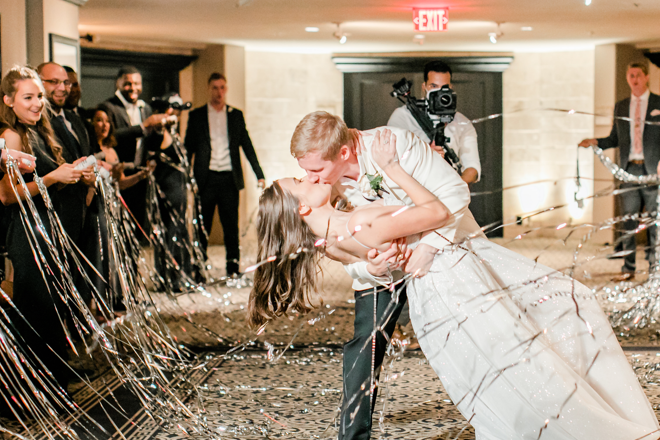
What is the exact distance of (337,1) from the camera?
864cm

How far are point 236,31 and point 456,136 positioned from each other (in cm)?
627

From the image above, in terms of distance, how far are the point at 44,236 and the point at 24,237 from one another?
3.82ft

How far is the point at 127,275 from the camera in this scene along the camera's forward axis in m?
4.58

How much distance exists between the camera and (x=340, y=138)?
2.93 metres

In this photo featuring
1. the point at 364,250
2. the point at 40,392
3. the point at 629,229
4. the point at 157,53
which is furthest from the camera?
the point at 157,53

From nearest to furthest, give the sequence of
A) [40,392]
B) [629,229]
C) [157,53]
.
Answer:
[40,392], [629,229], [157,53]

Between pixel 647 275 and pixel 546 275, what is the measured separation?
190 inches

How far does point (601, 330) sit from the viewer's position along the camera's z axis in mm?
3036

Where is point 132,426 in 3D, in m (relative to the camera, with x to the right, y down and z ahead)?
(-0.77, 0.81, 3.91)

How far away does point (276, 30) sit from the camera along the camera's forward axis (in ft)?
36.5

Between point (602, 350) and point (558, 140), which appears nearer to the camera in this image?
point (602, 350)

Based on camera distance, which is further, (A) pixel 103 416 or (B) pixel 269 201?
(A) pixel 103 416

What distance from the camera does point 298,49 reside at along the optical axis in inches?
523

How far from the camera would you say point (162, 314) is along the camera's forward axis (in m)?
6.48

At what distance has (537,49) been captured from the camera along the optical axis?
13.1m

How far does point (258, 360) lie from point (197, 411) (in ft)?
3.87

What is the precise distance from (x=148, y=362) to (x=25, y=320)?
44 centimetres

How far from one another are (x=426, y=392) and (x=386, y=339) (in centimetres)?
138

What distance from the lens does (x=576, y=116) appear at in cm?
1258

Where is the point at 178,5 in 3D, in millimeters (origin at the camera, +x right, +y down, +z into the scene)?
(-1361, -1939, 9047)

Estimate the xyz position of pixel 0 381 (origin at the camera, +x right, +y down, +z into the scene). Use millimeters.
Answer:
(-1310, 643, 4057)
